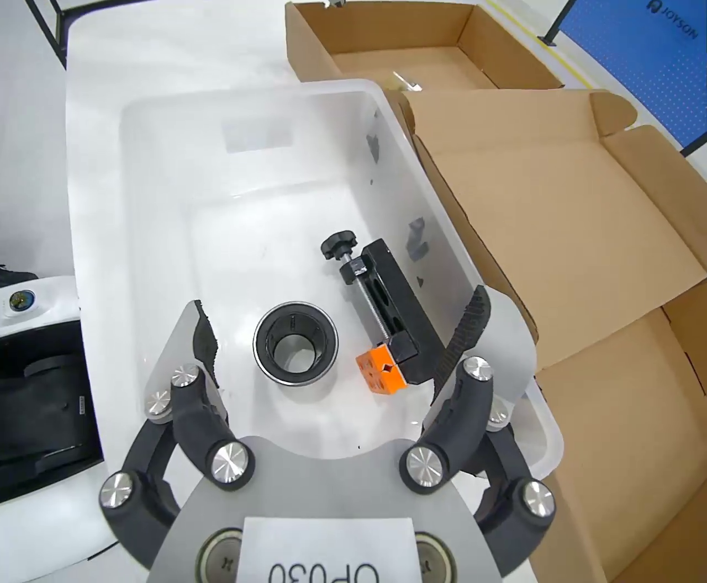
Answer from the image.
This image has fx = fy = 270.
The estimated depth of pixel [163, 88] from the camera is 32.2 cm.
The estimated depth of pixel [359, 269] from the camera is 21.6 cm.
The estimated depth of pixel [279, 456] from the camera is 6.1 cm.
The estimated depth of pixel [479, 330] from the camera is 8.8 cm.
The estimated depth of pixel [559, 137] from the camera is 30.0 cm.
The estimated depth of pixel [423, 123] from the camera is 26.0 cm.
